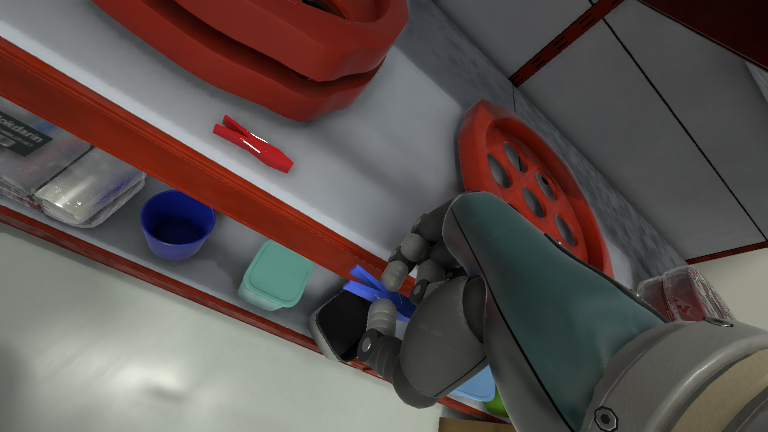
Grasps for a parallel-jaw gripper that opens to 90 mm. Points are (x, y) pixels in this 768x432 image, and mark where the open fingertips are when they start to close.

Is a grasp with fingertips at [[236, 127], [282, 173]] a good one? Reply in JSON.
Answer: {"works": false, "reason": "too_narrow"}

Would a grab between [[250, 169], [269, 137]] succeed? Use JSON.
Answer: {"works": true}

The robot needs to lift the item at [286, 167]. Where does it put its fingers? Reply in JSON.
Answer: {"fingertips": [[243, 164], [267, 135]]}

